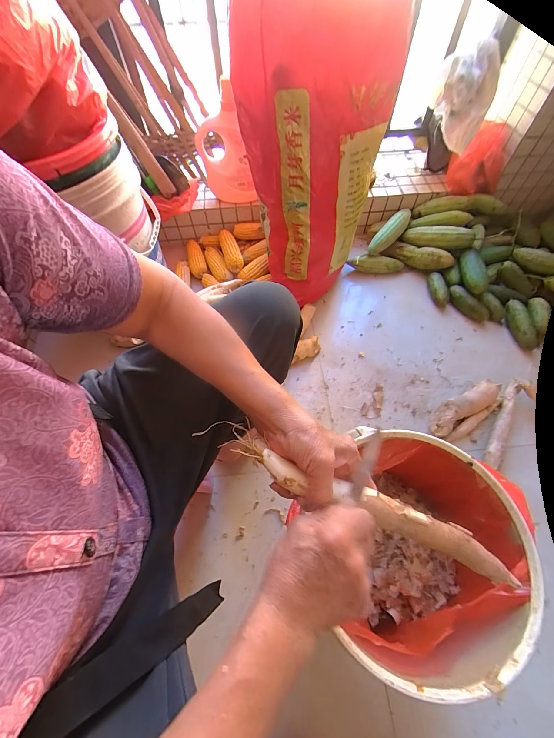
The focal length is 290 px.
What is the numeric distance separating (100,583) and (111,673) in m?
0.084

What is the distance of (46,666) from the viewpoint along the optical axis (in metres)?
0.162

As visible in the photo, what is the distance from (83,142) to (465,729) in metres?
1.169

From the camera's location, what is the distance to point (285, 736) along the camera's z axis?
0.481 meters

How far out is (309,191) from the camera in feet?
2.163

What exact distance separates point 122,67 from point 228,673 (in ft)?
3.613

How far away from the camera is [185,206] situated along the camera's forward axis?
0.879 m

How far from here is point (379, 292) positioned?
0.968 m

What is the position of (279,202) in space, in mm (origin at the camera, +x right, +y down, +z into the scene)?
(7, -392, 692)

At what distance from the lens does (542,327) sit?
87.1 cm

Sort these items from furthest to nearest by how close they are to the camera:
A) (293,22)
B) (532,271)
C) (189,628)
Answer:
(532,271) → (293,22) → (189,628)

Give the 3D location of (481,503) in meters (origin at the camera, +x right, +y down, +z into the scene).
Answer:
(0.279, 0.183, 0.400)

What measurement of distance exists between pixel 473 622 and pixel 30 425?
0.491m

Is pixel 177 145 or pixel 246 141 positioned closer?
pixel 246 141

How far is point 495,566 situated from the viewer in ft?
0.942

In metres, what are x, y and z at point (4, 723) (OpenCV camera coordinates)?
(-0.128, 0.167, 0.138)

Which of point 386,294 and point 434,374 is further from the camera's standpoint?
point 386,294

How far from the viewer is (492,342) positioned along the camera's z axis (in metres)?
0.844

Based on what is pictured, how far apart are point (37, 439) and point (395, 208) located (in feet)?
4.023

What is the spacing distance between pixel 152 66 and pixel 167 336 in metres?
0.801

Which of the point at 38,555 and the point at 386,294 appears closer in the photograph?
the point at 38,555

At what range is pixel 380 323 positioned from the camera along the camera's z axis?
2.958 feet

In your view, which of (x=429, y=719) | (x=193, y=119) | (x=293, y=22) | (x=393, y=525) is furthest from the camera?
(x=193, y=119)
